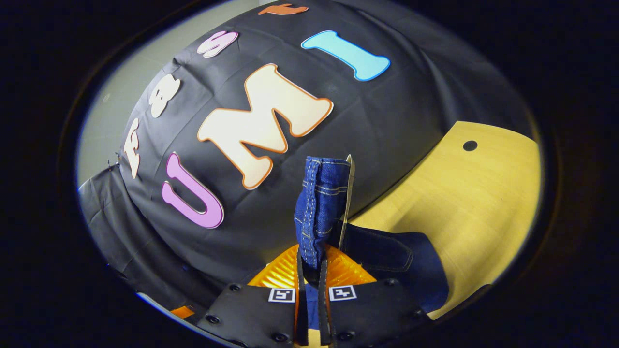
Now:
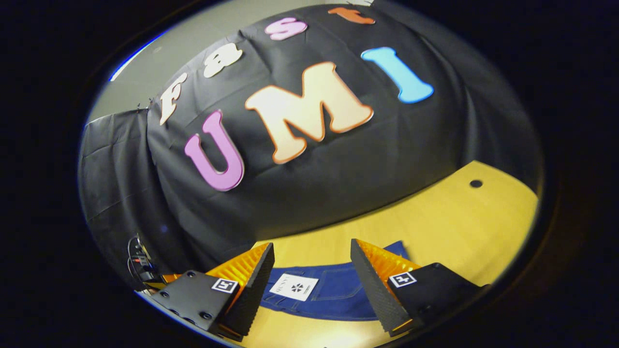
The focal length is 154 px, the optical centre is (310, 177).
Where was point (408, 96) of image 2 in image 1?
[365, 74]
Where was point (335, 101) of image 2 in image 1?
[287, 104]
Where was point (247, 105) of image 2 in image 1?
[200, 137]
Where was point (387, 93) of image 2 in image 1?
[342, 77]
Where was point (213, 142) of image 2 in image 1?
[183, 185]
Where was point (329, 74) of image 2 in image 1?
[272, 77]
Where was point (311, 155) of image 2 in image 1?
[281, 170]
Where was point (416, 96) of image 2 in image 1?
[373, 72]
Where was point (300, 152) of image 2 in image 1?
[268, 171]
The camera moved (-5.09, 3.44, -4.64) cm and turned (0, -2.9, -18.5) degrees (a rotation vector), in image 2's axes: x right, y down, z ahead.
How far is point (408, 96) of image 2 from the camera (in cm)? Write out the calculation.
In image 1: (365, 74)
Lens distortion: too large to triangulate
Depth by eye ≈ 39.8 cm
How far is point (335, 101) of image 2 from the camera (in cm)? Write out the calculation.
In image 1: (287, 104)
Lens distortion: too large to triangulate
Depth by eye ≈ 44.1 cm
